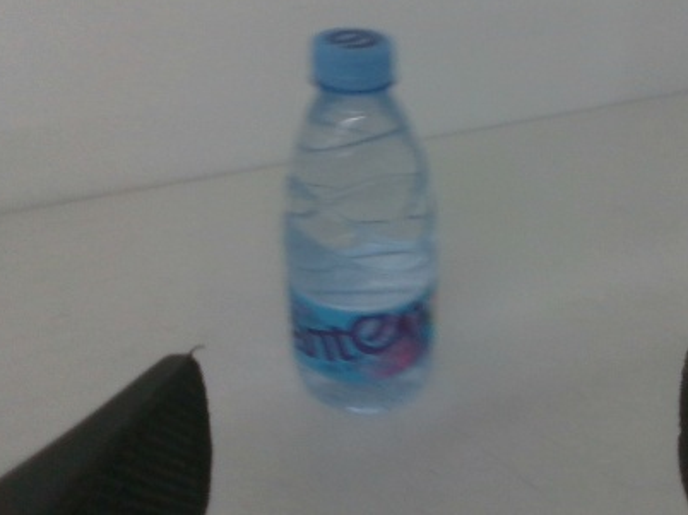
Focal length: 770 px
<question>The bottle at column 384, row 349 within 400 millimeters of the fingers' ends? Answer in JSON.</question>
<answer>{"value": true}</answer>
